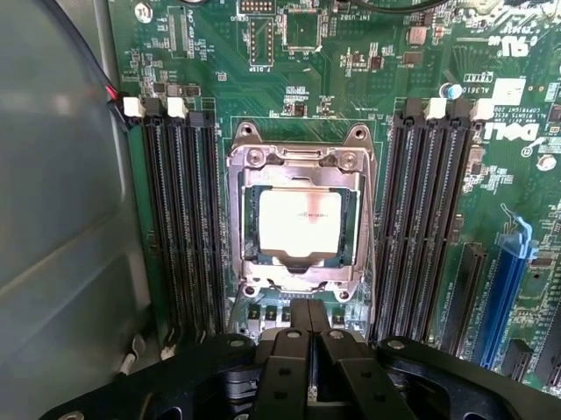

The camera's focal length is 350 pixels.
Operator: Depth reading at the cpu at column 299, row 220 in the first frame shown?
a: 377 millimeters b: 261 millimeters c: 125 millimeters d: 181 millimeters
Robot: d
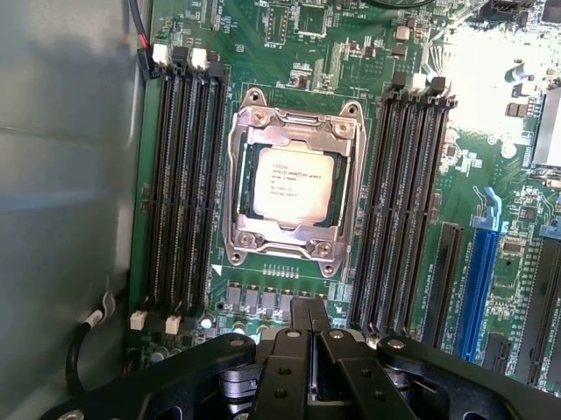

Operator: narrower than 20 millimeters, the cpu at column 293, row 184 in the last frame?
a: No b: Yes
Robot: a
